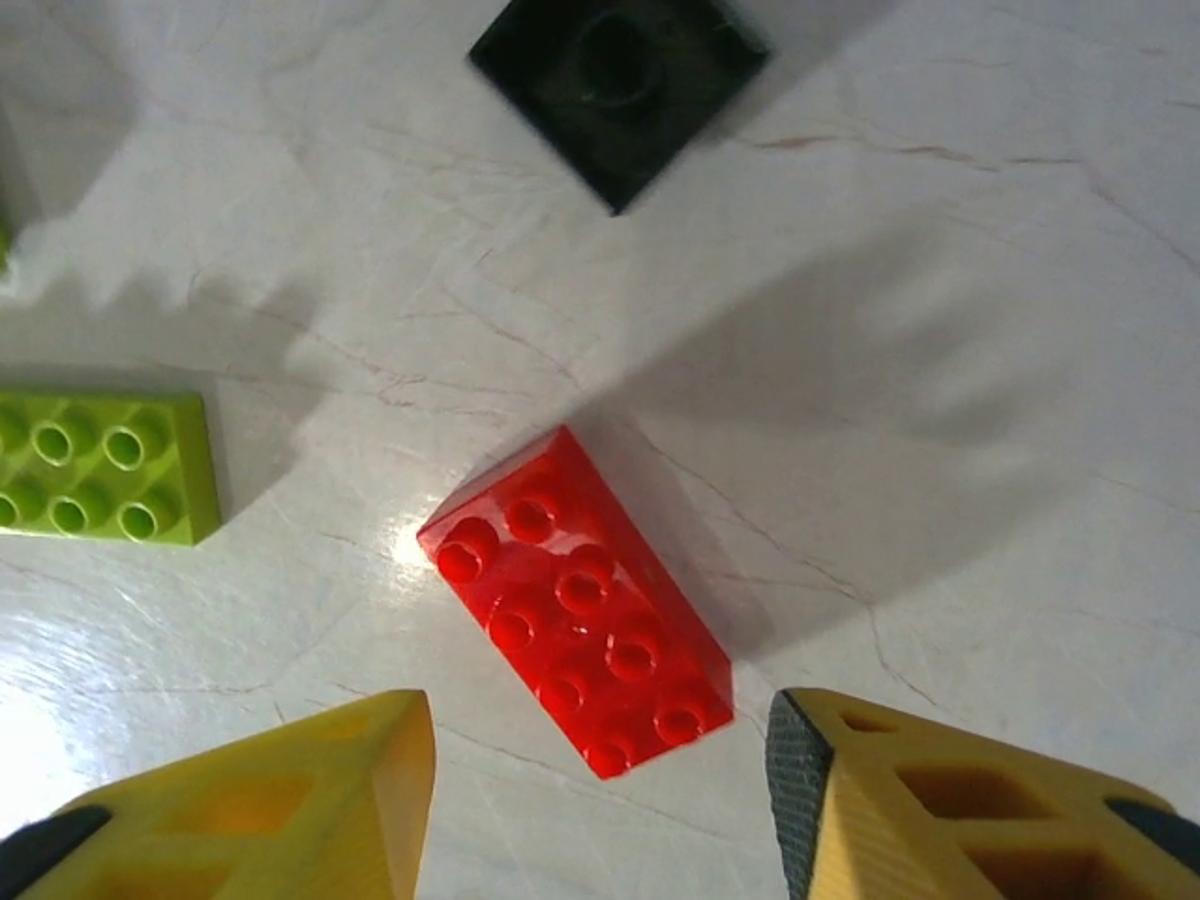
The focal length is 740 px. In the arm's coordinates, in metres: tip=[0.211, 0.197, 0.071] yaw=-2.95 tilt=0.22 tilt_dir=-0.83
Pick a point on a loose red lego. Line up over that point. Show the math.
Loose red lego: at (584, 629)
Spot straight below the gripper: (628, 585)
Gap right in the picture ≈ -0.009 m
Gap up in the picture ≈ -0.009 m
Picture right, in the arm's axes = (cos(yaw), sin(yaw)) = (cos(-2.95), sin(-2.95)) = (-0.982, -0.190)
Picture up, in the arm's axes = (-sin(yaw), cos(yaw)) = (0.190, -0.982)
Move = gap right × picture right + gap up × picture up = -0.009 × (-0.982, -0.190) + (-0.009) × (0.190, -0.982) = (0.007, 0.011) m
New position = tip + move = (0.211, 0.197) + (0.007, 0.011) = (0.218, 0.208) m
Length of the move = √(0.007² + 0.011²) = 0.013 m
Lined up already (within 0.02 m)? 0.013 < 0.02, so yes
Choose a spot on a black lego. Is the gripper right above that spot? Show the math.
Black lego: at (615, 77)
Spot straight below the gripper: (628, 585)
Gap right in the picture ≈ -0.001 m
Gap up in the picture ≈ 0.082 m
Picture right, in the arm's axes = (cos(yaw), sin(yaw)) = (cos(-2.95), sin(-2.95)) = (-0.982, -0.190)
Picture up, in the arm's axes = (-sin(yaw), cos(yaw)) = (0.190, -0.982)
Move = gap right × picture right + gap up × picture up = -0.001 × (-0.982, -0.190) + 0.082 × (0.190, -0.982) = (0.017, -0.080) m
New position = tip + move = (0.211, 0.197) + (0.017, -0.080) = (0.228, 0.117) m
Length of the move = √(0.017² + (-0.080)²) = 0.082 m
Lined up (within 0.02 m)? 0.082 ≥ 0.02, so no
